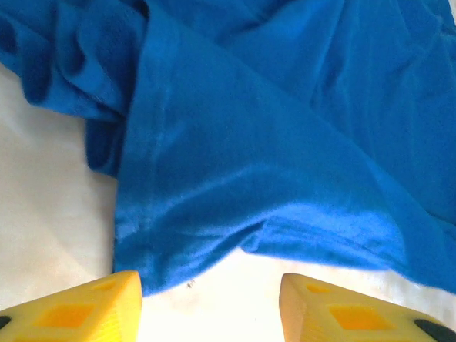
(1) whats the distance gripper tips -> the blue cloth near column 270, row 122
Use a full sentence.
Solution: The distance from the fingertips to the blue cloth is 12 cm.
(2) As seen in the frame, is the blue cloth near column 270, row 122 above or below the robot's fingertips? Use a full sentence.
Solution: The blue cloth near column 270, row 122 appears above the robot's fingertips in the frame.
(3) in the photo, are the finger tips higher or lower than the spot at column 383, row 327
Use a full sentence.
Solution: In the photo, the finger tips appear higher than the spot at column 383, row 327.
